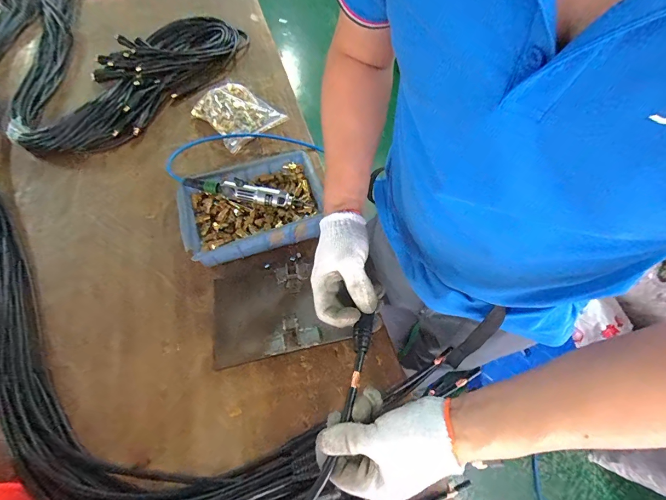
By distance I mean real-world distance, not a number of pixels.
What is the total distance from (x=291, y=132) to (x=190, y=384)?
0.689m

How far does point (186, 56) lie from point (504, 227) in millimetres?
1167

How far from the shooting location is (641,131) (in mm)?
184

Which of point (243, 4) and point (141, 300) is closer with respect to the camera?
point (141, 300)

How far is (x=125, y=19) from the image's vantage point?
4.259 ft

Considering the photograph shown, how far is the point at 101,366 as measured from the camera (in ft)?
1.983

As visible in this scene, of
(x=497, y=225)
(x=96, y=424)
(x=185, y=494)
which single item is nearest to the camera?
(x=497, y=225)

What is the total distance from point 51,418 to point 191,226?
0.404 metres

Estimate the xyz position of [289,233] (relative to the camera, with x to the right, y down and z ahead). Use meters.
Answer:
(-0.091, -0.034, 0.699)

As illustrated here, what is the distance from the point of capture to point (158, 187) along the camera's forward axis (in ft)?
2.794

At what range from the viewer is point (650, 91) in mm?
173

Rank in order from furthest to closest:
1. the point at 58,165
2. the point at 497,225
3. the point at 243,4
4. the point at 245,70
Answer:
the point at 243,4 > the point at 245,70 > the point at 58,165 > the point at 497,225

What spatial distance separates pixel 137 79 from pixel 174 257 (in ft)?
2.017

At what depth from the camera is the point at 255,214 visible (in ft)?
2.473

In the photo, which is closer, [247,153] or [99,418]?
[99,418]

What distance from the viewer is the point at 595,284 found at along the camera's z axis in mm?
361

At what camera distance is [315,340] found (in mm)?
621

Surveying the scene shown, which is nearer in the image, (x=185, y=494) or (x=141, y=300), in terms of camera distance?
(x=185, y=494)

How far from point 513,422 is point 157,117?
1.102 m

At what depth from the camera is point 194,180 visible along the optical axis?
72.8 centimetres

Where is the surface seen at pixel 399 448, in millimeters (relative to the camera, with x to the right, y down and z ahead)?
(61, 182, 305)

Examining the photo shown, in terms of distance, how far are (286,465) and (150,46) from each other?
1274 millimetres

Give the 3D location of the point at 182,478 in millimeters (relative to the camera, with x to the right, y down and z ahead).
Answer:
(-239, 362, 527)
